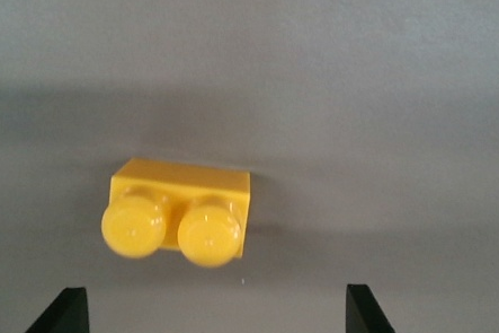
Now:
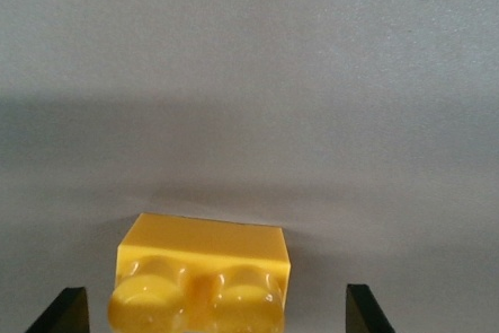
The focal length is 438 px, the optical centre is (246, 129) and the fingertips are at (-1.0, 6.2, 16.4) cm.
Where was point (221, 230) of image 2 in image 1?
[197, 171]
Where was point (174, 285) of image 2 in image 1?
[154, 205]
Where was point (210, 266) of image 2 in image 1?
[185, 194]
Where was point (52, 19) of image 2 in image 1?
out of view
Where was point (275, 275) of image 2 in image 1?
[237, 203]
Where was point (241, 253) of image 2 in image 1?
[211, 185]
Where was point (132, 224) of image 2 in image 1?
[124, 164]
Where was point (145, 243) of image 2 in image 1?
[134, 176]
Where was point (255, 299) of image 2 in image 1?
[218, 218]
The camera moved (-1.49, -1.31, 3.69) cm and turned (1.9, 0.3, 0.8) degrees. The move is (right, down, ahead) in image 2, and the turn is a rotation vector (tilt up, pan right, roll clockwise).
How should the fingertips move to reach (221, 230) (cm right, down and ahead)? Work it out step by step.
In image 1: (197, 171)
Lens distortion: small
With the camera's turn undone = (197, 171) rotated by (-1.9, -0.3, -0.8) degrees = (195, 186)
Shift in y = 186 − 230 = -44 px
Pixels from centre = 186 − 129 = 57 px
Depth = (focal length × move down − pixels from centre × move ahead) / shift = (438 × (-1.31) − 57 × 3.69) / (-44) = (-573.78 − 210.33) / (-44) = -784.11 / (-44) = 17.8 cm
Right of the camera = (x − centre x) × depth / focal length = (221 − 246) × 17.8 / 438 = -1.0 cm
Down from the camera = (y − centre y) × depth / focal length = (230 − 129) × 17.8 / 438 = 4.1 cm
From the fingertips = (right, down, depth) − fingertips = (-1.0, 4.1, 17.8) − (-1.0, 6.2, 16.4) = (0.0, -2.1, 1.4) cm
Between the fingers? no
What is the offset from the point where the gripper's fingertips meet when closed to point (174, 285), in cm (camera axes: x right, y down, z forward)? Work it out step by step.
In image 1: (154, 205)
Lens distortion: small
With the camera's turn undone = (154, 205) rotated by (-1.9, -0.3, -0.8) degrees = (152, 221)
Shift in y = 221 − 285 = -64 px
Pixels from centre = 221 − 129 = 92 px
Depth = (focal length × move down − pixels from centre × move ahead) / shift = (438 × (-1.31) − 92 × 3.69) / (-64) = (-573.78 − 339.48) / (-64) = -913.26 / (-64) = 14.3 cm
Right of the camera = (x − centre x) × depth / focal length = (174 − 246) × 14.3 / 438 = -2.4 cm
Down from the camera = (y − centre y) × depth / focal length = (285 − 129) × 14.3 / 438 = 5.1 cm
From the fingertips = (right, down, depth) − fingertips = (-2.4, 5.1, 14.3) − (-1.0, 6.2, 16.4) = (-1.4, -1.1, -2.1) cm
Between the fingers? maybe
